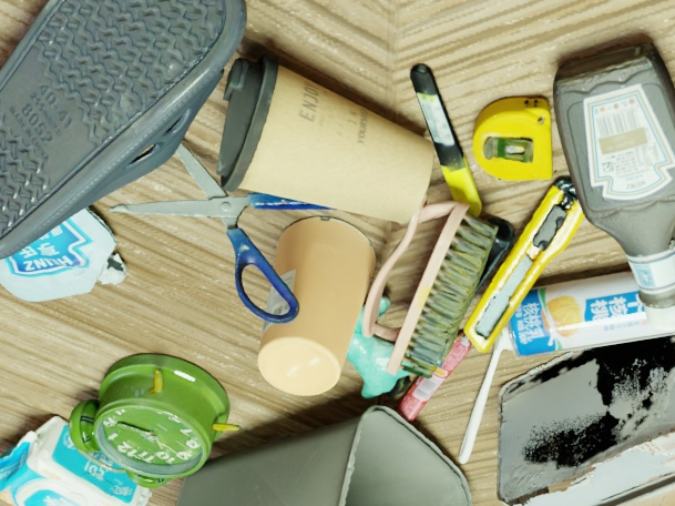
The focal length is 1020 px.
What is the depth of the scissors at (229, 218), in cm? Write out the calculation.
Edge pixels: (125, 204), (288, 322)
True span parallel to the image plane ≈ 14.0 cm
Span in pixels = √((288 - 125)² + (322 - 204)²) = 201 px
Depth = focal length × true span / span in pixels = 1020 × 14.0 / 201 = 71.0 cm
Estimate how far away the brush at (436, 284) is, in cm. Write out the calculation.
Edge pixels: (467, 204), (384, 371)
True span parallel to the image plane ≈ 13.6 cm
Span in pixels = √((467 - 384)² + (371 - 204)²) = 186 px
Depth = focal length × true span / span in pixels = 1020 × 13.6 / 186 = 74.6 cm
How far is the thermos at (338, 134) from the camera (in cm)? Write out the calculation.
Edge pixels: (225, 119), (436, 157)
True span parallel to the image plane ≈ 14.3 cm
Span in pixels = √((436 - 225)² + (157 - 119)²) = 214 px
Depth = focal length × true span / span in pixels = 1020 × 14.3 / 214 = 68.2 cm
